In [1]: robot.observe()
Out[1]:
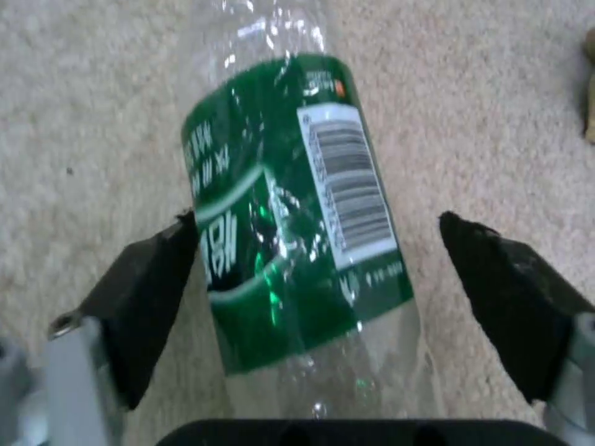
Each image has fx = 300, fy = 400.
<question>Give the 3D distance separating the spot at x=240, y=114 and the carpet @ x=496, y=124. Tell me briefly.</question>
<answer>Just about 15.4 centimetres.</answer>
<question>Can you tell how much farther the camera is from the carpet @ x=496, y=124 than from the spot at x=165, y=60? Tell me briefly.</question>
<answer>By about 2.6 centimetres.</answer>
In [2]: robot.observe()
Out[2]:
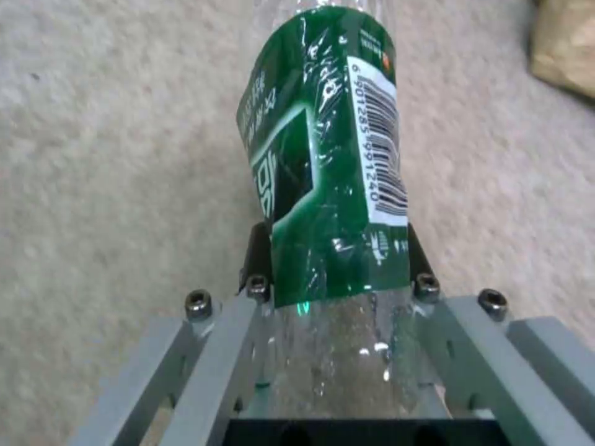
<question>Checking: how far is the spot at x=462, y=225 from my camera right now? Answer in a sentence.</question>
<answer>It's roughly 14.4 centimetres from the lens.</answer>
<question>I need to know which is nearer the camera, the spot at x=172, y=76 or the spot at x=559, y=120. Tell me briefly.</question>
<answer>The spot at x=172, y=76, it seems.</answer>
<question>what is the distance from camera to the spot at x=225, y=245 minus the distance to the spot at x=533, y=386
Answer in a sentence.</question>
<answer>The spot at x=225, y=245 is 6.0 centimetres farther back.</answer>
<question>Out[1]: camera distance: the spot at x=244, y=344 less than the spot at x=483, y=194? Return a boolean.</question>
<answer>true</answer>
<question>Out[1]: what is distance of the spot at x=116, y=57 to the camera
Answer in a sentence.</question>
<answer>It's roughly 13.6 centimetres from the lens.</answer>
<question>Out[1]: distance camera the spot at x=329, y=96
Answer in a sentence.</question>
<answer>It's roughly 7.8 centimetres from the lens.</answer>
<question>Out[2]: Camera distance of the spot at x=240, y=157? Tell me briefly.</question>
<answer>Roughly 13.1 centimetres from the viewpoint.</answer>
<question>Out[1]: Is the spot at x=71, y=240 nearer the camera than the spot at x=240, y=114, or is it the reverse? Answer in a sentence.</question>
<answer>The spot at x=240, y=114 is nearer.</answer>
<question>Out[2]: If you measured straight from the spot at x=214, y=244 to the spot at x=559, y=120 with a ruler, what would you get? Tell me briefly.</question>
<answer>20.6 centimetres or so.</answer>
